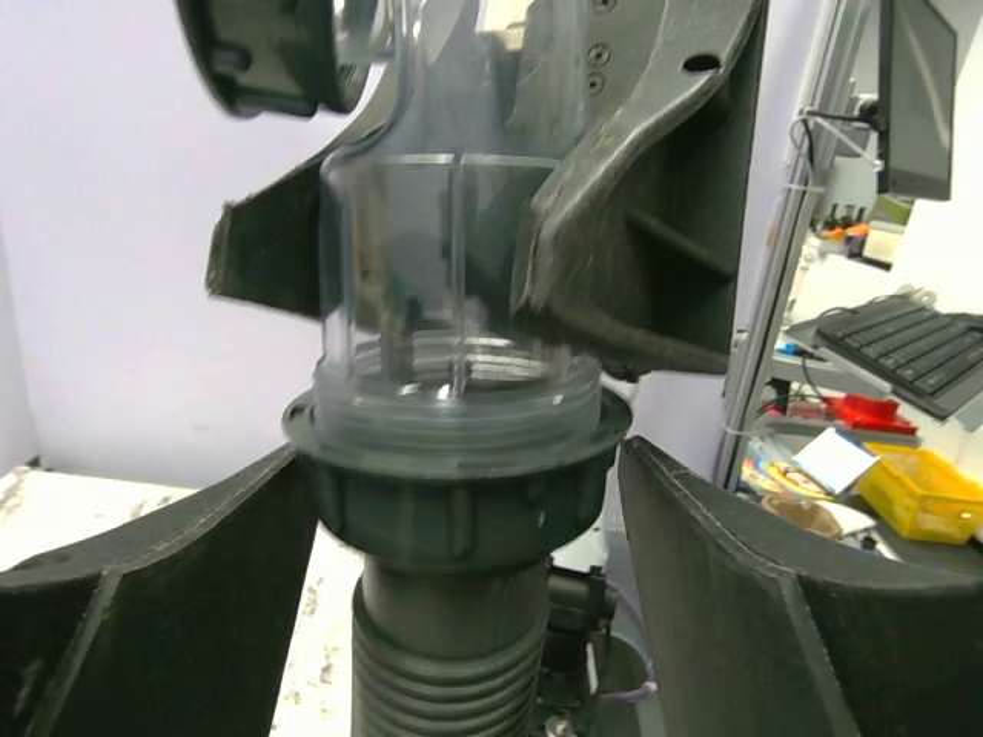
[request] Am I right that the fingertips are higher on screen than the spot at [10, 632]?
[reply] Yes.
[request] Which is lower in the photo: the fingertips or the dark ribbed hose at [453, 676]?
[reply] The dark ribbed hose at [453, 676] is lower in the photo.
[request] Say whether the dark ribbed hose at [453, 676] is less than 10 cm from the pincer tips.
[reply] yes
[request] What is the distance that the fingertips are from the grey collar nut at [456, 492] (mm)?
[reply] It measures 55 mm.
